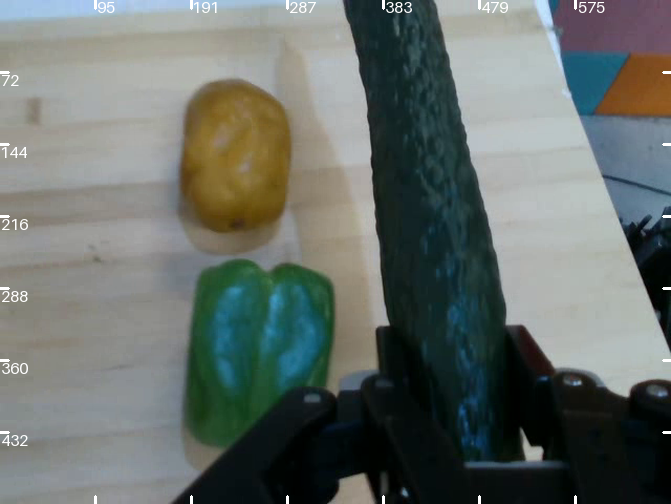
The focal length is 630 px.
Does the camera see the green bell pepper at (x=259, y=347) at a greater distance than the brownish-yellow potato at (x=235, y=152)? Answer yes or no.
No
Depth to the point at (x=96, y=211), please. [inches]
14.4
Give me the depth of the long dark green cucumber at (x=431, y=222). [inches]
6.6
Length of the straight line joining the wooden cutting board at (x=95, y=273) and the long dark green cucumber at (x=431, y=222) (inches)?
9.4
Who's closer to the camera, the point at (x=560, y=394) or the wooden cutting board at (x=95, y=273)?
point at (x=560, y=394)
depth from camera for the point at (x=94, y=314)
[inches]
13.3
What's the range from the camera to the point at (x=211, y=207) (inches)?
12.8
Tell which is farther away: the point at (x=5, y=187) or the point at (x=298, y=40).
point at (x=298, y=40)
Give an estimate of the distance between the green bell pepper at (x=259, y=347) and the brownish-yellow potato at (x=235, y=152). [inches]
4.4
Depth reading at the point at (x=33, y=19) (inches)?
17.1
